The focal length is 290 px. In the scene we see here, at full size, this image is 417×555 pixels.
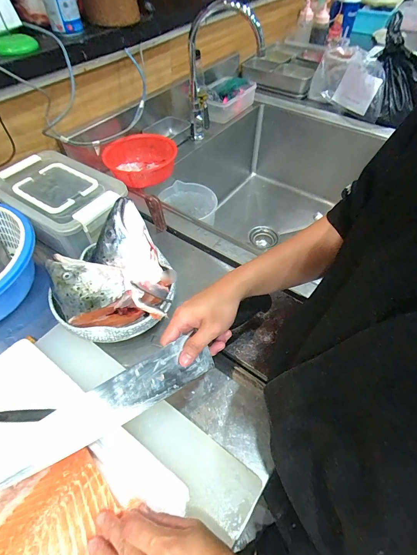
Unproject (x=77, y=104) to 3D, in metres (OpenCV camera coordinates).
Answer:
(-0.324, -0.431, 0.735)

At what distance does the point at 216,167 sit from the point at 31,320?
36.67 inches

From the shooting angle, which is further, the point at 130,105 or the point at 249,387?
the point at 130,105

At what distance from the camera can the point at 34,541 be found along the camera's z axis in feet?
0.916

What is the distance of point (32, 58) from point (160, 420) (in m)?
0.723

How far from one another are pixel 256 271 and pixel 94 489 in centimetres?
31.2

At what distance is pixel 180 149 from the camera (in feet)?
3.093

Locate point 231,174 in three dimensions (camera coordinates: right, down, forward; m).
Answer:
(0.104, -0.462, 1.319)

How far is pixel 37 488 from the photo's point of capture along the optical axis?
1.007 ft

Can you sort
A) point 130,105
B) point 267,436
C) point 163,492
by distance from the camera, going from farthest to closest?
point 130,105
point 267,436
point 163,492

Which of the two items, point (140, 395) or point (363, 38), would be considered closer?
point (140, 395)

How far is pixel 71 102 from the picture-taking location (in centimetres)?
72.1

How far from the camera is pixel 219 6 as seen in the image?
728 mm

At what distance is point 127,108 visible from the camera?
2.746 feet

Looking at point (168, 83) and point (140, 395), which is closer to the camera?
point (140, 395)

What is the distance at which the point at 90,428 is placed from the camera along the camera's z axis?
36.3cm

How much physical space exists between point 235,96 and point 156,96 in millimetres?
271

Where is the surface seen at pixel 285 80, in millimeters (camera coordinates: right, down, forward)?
(290, -744, 1104)

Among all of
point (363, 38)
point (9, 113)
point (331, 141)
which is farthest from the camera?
point (363, 38)

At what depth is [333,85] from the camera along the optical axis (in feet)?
3.298

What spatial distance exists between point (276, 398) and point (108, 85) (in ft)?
2.766

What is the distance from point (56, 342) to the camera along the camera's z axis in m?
0.474

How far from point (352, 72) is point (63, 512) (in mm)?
1259
